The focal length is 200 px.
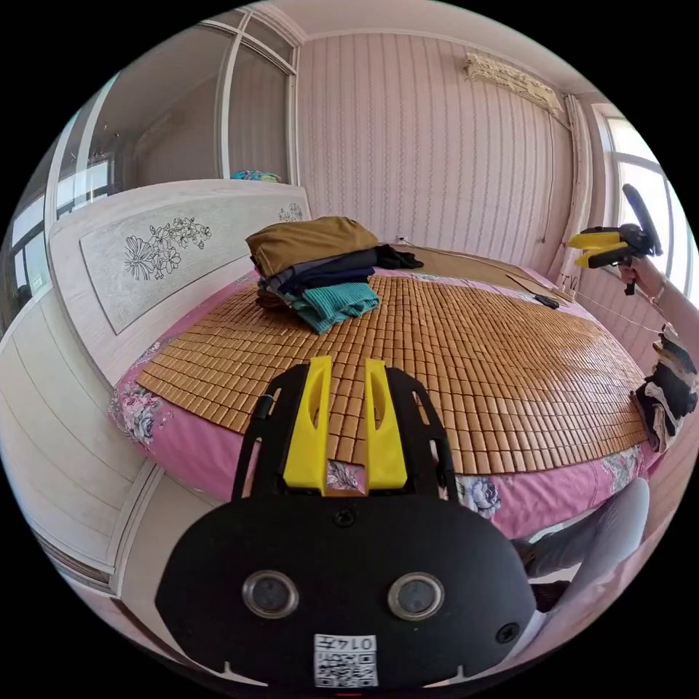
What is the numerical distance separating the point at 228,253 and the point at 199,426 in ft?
3.02

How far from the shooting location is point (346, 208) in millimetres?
1664

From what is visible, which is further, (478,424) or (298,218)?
(298,218)

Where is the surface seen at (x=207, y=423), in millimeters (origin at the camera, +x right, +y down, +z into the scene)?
(-290, 133, 338)

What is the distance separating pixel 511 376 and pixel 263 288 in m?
0.80

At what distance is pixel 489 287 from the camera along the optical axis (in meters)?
0.94

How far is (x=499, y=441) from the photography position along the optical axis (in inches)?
11.72

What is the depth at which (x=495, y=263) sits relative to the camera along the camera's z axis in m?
1.49

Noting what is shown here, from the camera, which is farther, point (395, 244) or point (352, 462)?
point (395, 244)

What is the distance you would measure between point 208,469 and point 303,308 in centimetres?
45.8

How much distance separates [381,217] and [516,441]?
202.8 centimetres

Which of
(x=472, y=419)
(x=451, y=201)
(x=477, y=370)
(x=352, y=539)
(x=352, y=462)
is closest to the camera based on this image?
(x=352, y=539)

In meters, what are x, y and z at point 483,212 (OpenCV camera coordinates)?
(1.240, -1.356, 1.403)

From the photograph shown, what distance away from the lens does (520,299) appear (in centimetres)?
84.9

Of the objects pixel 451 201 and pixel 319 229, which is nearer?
pixel 319 229

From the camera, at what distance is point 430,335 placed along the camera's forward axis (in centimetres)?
56.5

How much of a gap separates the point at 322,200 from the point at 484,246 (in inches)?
65.37

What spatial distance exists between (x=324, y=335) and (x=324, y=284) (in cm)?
14.2

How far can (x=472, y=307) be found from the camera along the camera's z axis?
721mm

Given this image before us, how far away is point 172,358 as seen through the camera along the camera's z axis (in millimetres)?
480

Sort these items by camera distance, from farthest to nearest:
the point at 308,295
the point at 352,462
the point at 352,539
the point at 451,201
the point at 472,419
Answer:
the point at 451,201, the point at 308,295, the point at 472,419, the point at 352,462, the point at 352,539

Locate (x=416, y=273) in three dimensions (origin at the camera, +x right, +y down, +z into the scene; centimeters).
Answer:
(35.5, -45.9, 104.2)

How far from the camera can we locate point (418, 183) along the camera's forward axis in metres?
1.39
